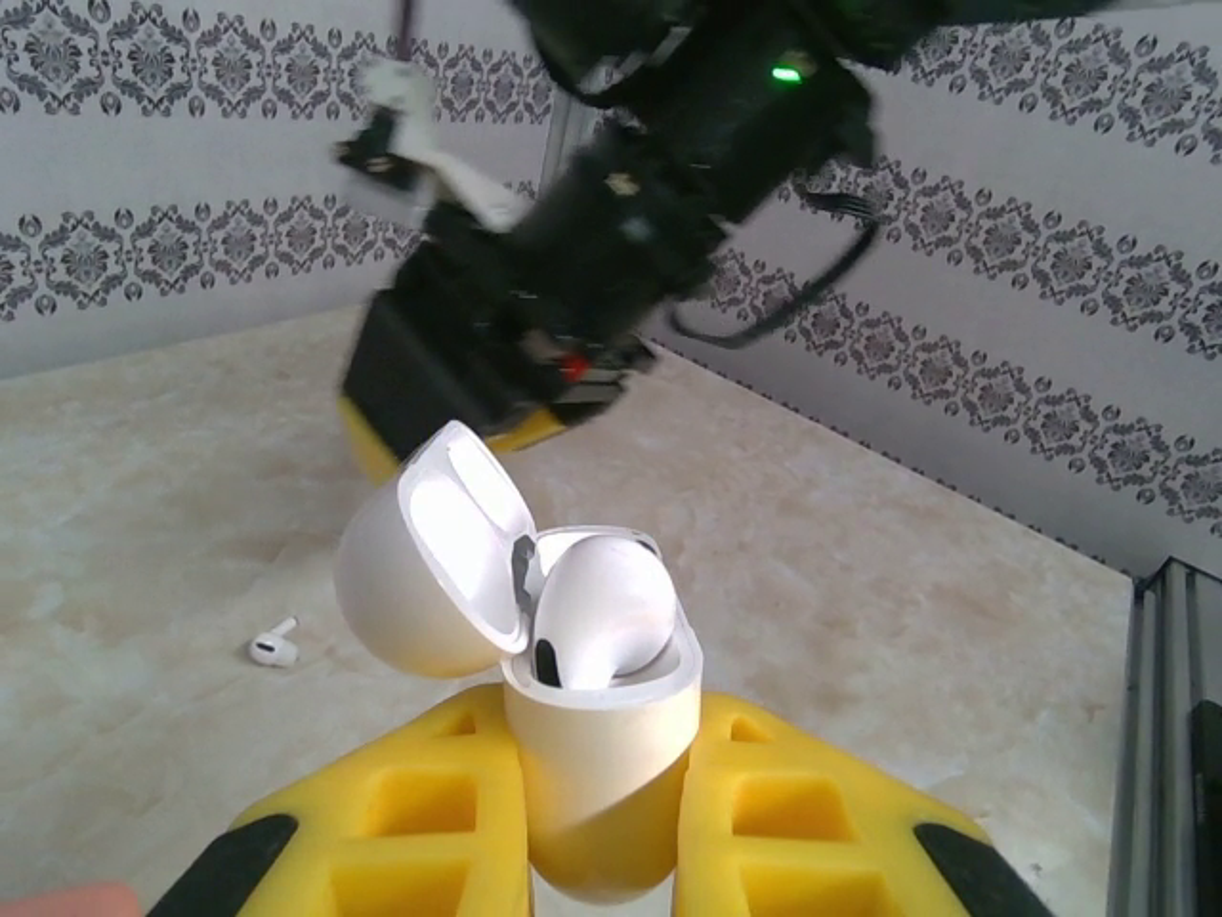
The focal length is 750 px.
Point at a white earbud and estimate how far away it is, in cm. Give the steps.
Position in the image: (604, 612)
Edge pixels: (537, 612), (674, 612)
Apparent size = 674 − 537 = 137 px
Real size ≈ 1.5 cm
Distance from the camera = focal length × real size / apparent size = 750 × 1.5 / 137 = 8.2 cm
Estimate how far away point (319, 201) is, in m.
0.665
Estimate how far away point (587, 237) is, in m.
0.232
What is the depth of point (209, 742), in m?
0.327
